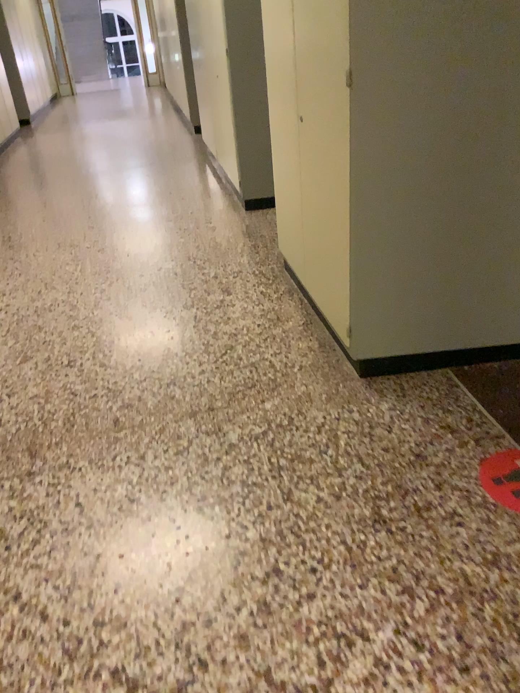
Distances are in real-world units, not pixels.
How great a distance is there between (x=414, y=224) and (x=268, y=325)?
1027 mm

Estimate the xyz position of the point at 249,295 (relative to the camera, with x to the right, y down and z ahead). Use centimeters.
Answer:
(-5, -25, 322)

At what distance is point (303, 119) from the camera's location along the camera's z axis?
2.36 m

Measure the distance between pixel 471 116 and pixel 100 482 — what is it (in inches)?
69.6

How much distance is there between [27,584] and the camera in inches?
65.7

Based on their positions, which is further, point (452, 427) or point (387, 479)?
point (452, 427)

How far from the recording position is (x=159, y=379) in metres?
2.56

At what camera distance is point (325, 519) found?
5.81 feet

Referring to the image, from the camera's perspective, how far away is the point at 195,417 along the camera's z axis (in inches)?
90.4

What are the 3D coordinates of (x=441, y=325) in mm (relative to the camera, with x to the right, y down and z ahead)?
(721, -56, 2271)

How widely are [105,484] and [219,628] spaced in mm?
714

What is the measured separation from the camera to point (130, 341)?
289 cm

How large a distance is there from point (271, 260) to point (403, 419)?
5.77 ft

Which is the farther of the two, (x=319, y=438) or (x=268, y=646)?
(x=319, y=438)

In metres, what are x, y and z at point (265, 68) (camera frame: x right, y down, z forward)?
(0.03, -1.35, 2.87)

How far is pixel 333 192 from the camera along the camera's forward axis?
2244 mm

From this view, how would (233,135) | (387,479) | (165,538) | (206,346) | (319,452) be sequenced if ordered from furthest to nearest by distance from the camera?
(233,135) → (206,346) → (319,452) → (387,479) → (165,538)

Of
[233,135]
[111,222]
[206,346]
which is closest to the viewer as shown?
[206,346]

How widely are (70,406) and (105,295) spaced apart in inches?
44.4

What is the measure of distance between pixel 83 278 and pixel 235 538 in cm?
242

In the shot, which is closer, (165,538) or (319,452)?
(165,538)

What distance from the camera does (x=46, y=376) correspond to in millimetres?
2674

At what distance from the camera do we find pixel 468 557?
161 centimetres
